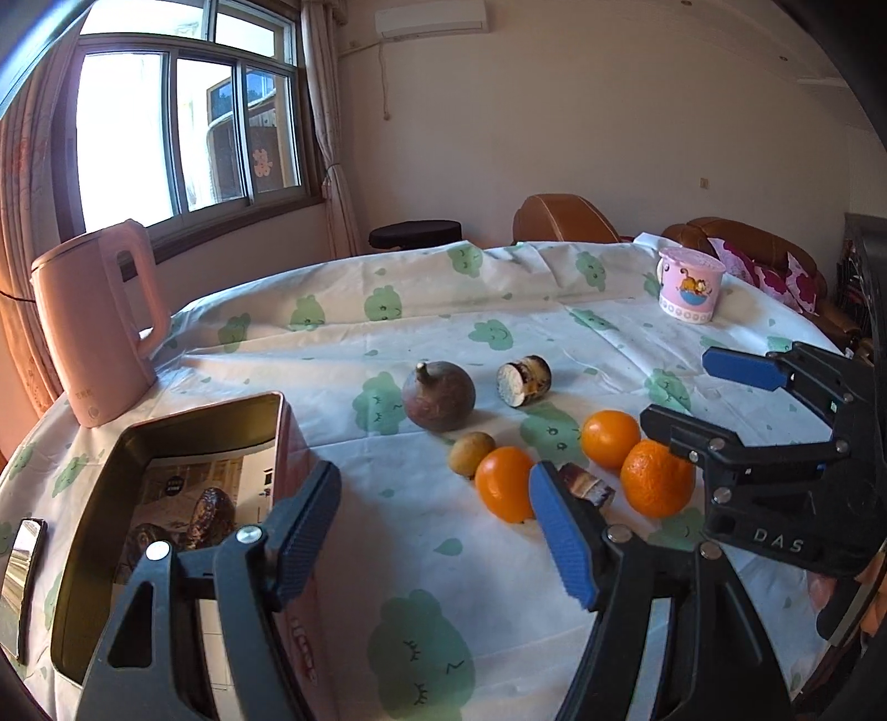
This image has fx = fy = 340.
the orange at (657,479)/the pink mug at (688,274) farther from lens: pink mug
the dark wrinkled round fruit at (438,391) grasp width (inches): 1.8
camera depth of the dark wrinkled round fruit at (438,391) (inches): 8.3
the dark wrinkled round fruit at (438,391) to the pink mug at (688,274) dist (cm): 36.6
